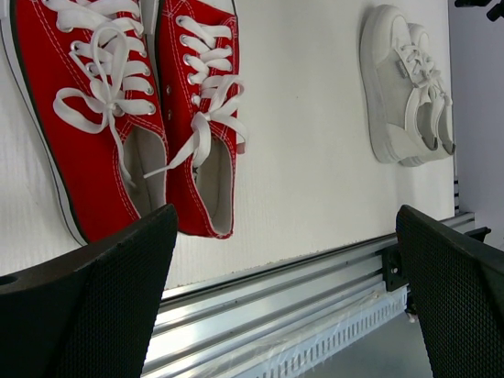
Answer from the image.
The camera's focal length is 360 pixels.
How far does the TCP still need to travel forward to reach the level of the red shoe @ (71, 27), in meters?
0.138
How far is the red shoe @ (71, 27) displaced sideways from the gripper fingers, in meters? Use signs: + is left.
0.140
